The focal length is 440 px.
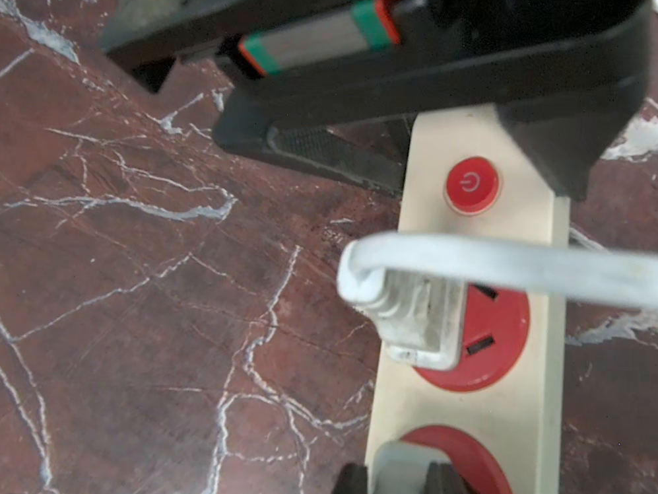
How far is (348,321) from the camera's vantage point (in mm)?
157

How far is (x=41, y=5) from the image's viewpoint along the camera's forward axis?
222mm

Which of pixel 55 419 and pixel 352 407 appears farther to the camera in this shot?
pixel 55 419

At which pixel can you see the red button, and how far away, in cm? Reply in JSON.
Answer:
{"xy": [472, 185], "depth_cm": 12.2}

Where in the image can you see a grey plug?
(391,459)

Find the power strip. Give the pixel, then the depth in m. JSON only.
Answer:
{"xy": [546, 391], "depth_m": 0.103}

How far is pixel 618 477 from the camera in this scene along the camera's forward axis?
12.7cm

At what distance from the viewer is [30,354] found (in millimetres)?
178

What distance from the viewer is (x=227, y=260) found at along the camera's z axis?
0.172m

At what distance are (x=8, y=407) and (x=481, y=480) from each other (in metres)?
0.162

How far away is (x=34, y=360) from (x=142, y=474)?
56 millimetres

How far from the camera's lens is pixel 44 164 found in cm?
19.9

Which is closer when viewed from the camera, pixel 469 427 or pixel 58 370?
pixel 469 427

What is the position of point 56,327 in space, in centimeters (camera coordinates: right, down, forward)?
(-9.6, 2.7, 17.9)

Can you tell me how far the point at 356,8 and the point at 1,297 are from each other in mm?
181

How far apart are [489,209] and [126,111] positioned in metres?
0.155

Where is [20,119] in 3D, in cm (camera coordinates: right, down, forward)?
(-12.6, -5.0, 20.7)

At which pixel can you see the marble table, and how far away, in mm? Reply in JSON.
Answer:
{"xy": [48, 288], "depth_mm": 184}

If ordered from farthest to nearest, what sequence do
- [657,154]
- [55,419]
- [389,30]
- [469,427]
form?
[55,419]
[657,154]
[469,427]
[389,30]

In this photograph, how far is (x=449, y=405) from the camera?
0.112 m

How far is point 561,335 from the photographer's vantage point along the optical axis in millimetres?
112
